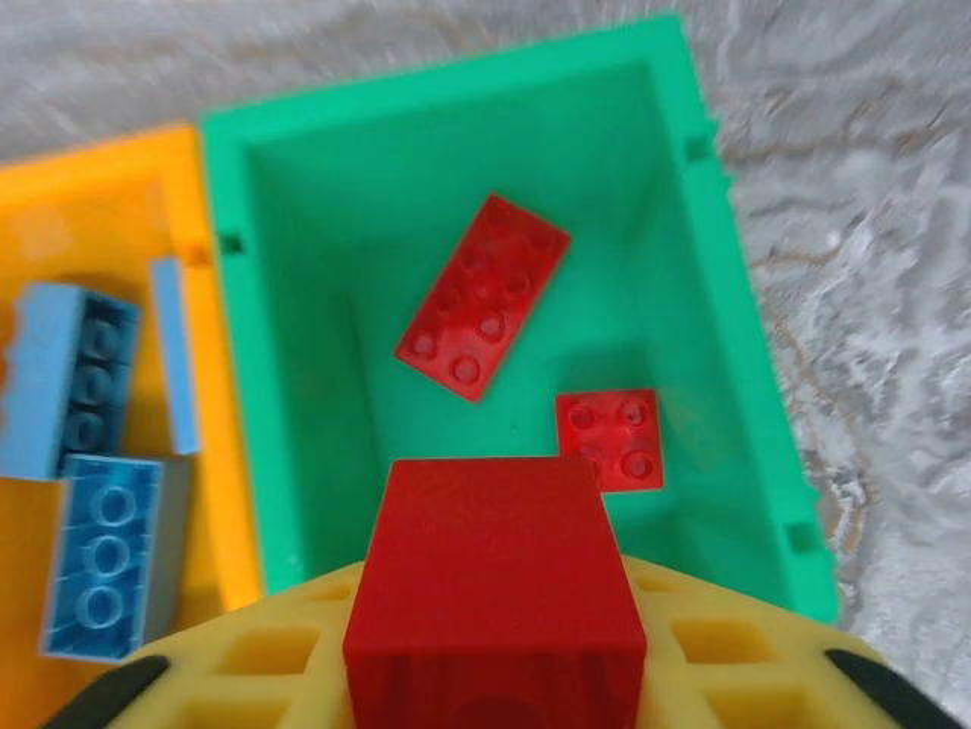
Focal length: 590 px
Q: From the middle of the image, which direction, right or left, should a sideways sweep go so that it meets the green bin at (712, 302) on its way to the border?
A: right
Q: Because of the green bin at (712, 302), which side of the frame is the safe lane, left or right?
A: left
